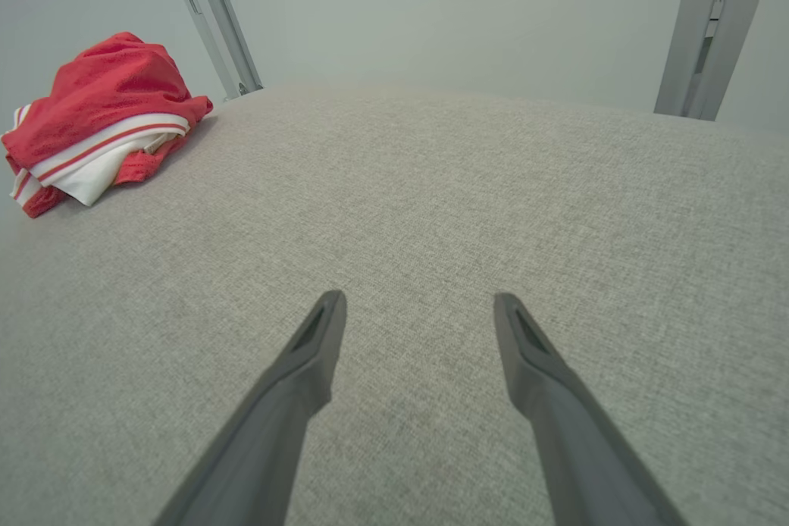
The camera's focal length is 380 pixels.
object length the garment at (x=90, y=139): 18 centimetres
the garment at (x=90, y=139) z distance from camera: 29 centimetres
